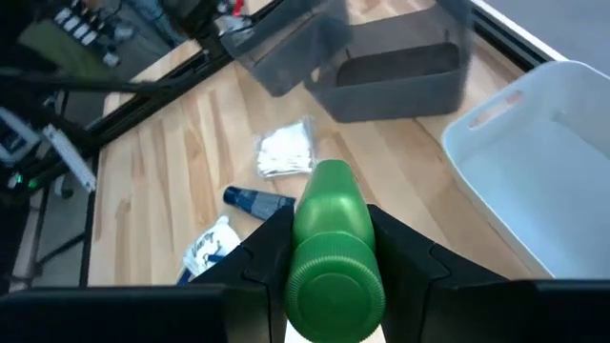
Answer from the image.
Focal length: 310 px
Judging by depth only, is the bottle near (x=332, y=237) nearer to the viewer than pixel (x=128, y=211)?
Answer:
Yes
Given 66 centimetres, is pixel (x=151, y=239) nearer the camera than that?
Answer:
Yes
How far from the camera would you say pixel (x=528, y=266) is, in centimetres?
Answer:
Approximately 28.1 centimetres
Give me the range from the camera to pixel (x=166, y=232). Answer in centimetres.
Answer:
Approximately 50.1 centimetres
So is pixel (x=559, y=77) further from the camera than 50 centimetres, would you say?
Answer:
No
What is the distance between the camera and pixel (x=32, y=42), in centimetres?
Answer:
Approximately 156.9 centimetres
